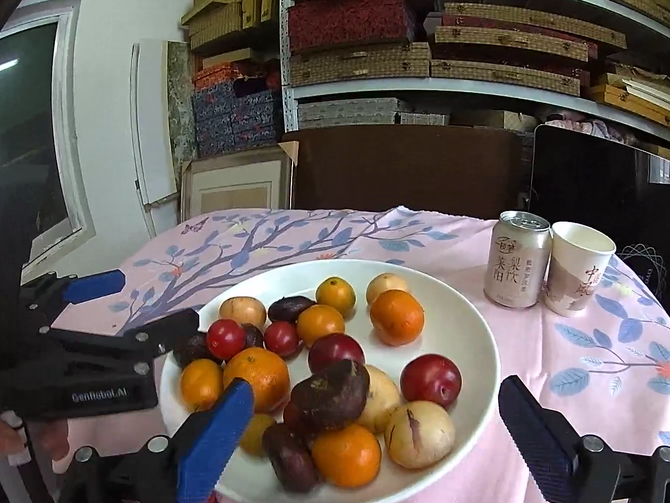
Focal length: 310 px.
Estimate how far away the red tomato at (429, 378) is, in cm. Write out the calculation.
Actual size ≈ 3.9 cm
Edge pixels: (401, 373), (461, 384)
Apparent size = √((461 - 401)² + (384 - 373)²) = 61 px
Depth = focal length · actual size / apparent size = 310 · 3.9 / 61 = 19.8 cm
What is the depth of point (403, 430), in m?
0.147
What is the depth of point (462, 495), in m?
0.150
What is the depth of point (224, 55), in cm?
102.6
